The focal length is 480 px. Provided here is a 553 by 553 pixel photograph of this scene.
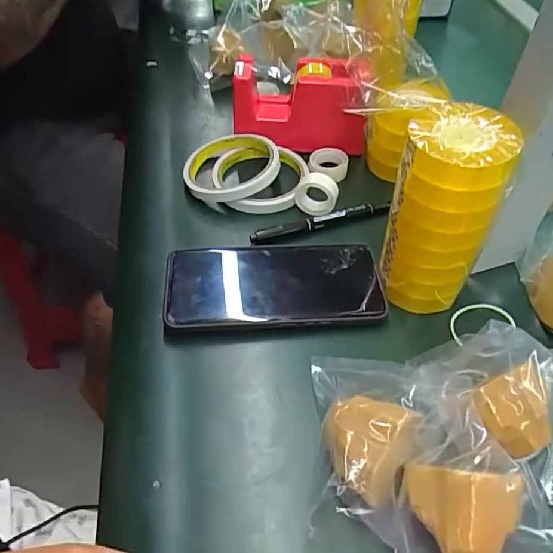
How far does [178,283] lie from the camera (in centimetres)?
35.1

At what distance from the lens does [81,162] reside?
709 mm

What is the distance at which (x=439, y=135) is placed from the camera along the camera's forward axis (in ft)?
0.89

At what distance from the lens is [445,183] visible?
0.27 m

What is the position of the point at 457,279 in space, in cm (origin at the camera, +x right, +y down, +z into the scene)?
(12.6, 0.2, 33.2)

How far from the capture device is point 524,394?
0.27 m

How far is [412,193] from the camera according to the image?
28.7 centimetres

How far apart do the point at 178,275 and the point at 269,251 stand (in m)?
0.07

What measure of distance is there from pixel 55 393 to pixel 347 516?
0.94 m

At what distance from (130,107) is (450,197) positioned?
1.819ft

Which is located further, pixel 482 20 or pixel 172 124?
pixel 482 20

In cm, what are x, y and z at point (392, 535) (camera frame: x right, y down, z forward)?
(6.2, 13.9, 25.5)

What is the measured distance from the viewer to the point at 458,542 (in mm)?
233

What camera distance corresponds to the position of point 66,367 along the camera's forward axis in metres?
1.07

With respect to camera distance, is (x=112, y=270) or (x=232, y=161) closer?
(x=232, y=161)

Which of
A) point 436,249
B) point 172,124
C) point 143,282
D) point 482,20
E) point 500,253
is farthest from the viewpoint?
point 482,20

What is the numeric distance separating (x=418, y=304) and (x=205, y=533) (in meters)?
0.21

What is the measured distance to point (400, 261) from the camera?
32.9 centimetres

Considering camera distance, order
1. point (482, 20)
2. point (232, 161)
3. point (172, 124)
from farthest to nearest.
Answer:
point (482, 20)
point (172, 124)
point (232, 161)

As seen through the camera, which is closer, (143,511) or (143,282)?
(143,511)

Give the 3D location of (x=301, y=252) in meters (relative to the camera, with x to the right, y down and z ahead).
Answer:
(0.020, -0.019, 0.376)

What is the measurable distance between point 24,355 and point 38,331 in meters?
0.07

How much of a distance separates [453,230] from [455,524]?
0.533 ft
